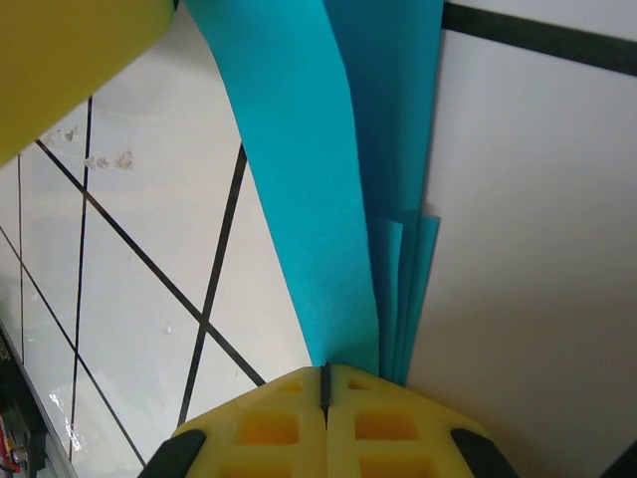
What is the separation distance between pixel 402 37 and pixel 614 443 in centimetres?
7.5

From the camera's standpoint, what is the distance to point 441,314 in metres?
0.076

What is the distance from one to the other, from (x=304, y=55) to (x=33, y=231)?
24.5 centimetres

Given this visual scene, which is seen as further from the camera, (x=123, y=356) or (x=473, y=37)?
(x=123, y=356)

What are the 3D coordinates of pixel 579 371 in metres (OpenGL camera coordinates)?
(0.042, -0.020, -0.062)

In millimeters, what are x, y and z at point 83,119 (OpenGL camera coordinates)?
(-103, 54, -171)

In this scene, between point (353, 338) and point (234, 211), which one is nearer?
point (353, 338)

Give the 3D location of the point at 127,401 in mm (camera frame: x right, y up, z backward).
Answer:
(-90, -75, -185)

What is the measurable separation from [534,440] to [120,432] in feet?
0.649

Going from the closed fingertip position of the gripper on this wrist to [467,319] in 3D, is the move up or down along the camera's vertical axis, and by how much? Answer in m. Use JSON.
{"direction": "up", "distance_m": 0.020}

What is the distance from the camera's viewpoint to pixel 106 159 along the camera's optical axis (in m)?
0.162

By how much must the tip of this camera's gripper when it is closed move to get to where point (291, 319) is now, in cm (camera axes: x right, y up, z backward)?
(-0.9, 1.4, -1.0)

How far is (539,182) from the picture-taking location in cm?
6.2

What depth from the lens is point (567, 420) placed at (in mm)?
64

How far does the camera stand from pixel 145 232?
0.148m

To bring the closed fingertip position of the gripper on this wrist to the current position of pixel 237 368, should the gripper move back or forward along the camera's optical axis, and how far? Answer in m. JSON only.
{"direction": "forward", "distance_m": 0.029}

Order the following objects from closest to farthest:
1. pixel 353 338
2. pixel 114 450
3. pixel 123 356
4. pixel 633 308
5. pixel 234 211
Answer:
pixel 633 308, pixel 353 338, pixel 234 211, pixel 123 356, pixel 114 450

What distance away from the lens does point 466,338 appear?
73 millimetres

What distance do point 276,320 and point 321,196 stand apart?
40mm

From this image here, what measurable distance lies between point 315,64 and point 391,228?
1.40 inches

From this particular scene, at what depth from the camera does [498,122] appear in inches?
2.53

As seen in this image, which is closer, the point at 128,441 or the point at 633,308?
the point at 633,308

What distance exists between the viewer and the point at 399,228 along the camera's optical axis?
76mm

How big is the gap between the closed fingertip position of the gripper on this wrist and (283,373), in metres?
0.019

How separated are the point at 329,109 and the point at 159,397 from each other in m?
0.140

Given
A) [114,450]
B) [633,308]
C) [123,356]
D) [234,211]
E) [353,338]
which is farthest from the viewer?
[114,450]

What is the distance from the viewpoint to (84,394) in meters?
0.226
